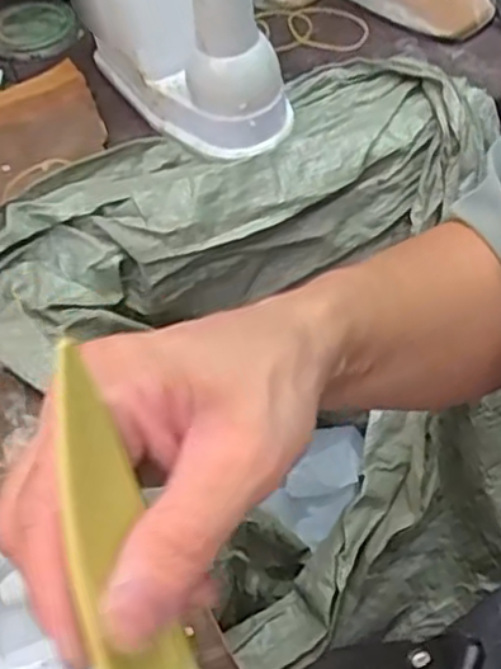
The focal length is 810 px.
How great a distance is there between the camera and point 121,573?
0.672ft

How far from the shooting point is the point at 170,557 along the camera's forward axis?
0.679 feet

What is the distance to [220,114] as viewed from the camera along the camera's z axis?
60.9cm

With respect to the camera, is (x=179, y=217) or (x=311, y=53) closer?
(x=179, y=217)

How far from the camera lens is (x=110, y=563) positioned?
21.1 centimetres

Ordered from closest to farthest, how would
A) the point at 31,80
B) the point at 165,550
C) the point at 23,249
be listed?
1. the point at 165,550
2. the point at 23,249
3. the point at 31,80

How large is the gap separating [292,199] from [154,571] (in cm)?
43.4

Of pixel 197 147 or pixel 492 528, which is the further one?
pixel 492 528

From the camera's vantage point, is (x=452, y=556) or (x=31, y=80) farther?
(x=452, y=556)

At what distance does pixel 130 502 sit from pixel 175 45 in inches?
21.09

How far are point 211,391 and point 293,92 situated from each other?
0.49m

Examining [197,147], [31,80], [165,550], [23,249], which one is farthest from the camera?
[31,80]

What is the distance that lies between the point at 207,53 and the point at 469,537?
1.745ft

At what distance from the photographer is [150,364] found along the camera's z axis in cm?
21.8

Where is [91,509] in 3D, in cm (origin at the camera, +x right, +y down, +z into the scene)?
(-4.0, 4.5, 20.8)

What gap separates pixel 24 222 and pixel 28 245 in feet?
0.05

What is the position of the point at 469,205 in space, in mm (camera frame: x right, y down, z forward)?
(108, -63, 399)

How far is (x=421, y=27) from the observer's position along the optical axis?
0.69 meters

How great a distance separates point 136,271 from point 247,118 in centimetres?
13.6

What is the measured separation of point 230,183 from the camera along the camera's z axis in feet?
1.95

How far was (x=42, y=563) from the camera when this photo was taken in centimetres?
20.2

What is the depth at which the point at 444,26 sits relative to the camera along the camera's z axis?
0.68 metres

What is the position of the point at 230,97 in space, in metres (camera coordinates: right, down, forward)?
(-0.013, -0.170, 0.611)
